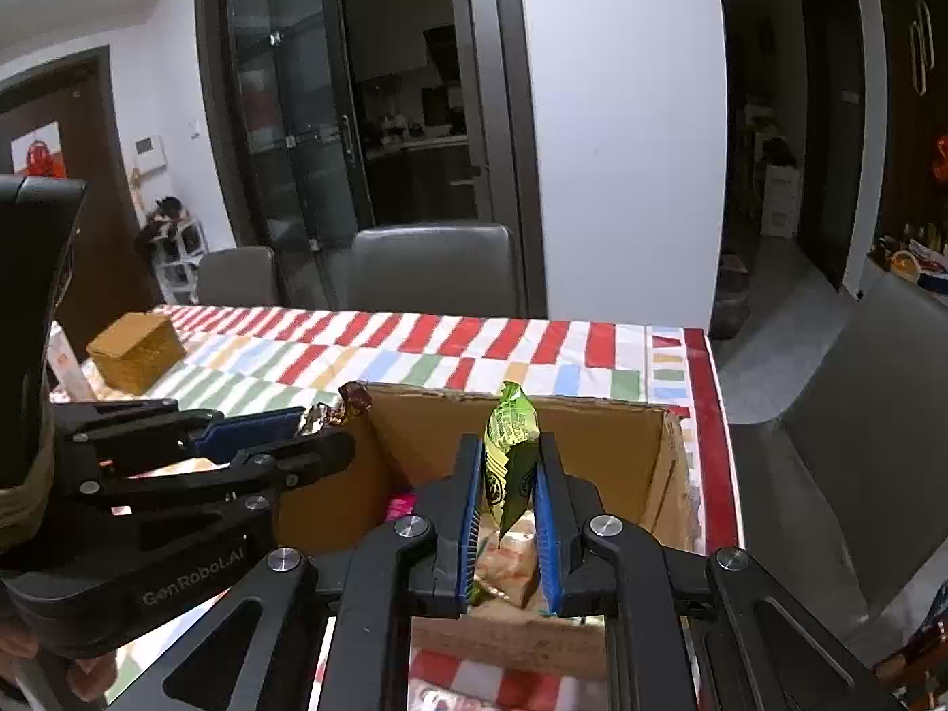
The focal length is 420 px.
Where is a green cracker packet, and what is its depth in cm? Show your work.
Pixel: (513, 433)
Opposite edges: (486, 457), (536, 461)
Apparent size = sqrt((536 - 486)**2 + (461 - 457)**2) = 50 px
Real size ~ 1.4 cm
Distance = focal length * real size / apparent size = 420 * 1.4 / 50 = 11.8 cm
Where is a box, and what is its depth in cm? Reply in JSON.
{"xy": [626, 448], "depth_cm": 27.4}
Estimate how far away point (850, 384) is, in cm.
49.9
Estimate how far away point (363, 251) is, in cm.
83.6
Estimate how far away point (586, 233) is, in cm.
133.1
